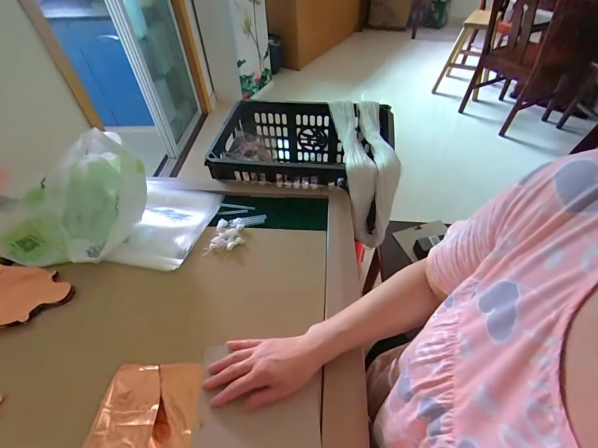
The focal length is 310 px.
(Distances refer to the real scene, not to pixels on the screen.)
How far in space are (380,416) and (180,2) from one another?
2.839 metres

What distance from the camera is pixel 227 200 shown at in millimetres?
705

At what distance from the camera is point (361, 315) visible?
434mm

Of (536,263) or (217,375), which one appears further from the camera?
(217,375)

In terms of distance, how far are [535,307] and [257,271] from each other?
1.496 ft

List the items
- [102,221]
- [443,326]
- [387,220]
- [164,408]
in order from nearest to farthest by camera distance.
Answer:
[443,326] → [164,408] → [102,221] → [387,220]

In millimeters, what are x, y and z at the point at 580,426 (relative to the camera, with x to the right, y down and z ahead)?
(158, 114, 176)

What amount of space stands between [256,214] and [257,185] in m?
0.097

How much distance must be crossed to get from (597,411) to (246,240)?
524 millimetres

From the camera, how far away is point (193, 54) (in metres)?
2.334

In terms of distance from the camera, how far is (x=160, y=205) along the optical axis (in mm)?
678

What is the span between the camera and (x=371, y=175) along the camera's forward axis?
69.9 cm

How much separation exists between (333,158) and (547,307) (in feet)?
2.811

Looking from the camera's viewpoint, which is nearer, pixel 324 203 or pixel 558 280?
pixel 558 280

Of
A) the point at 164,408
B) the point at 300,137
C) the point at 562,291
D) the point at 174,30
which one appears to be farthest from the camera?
the point at 174,30

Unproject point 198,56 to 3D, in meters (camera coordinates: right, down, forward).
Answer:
(-0.757, -1.270, 2.374)

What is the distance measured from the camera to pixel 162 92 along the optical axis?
2.210m

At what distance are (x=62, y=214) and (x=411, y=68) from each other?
2.606 metres

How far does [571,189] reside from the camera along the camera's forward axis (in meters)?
0.236

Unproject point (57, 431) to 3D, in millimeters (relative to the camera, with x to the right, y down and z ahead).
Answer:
(-322, 277, 418)

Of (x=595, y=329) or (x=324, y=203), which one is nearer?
(x=595, y=329)

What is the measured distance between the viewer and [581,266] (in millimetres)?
210

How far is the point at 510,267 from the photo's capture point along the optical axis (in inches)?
10.36
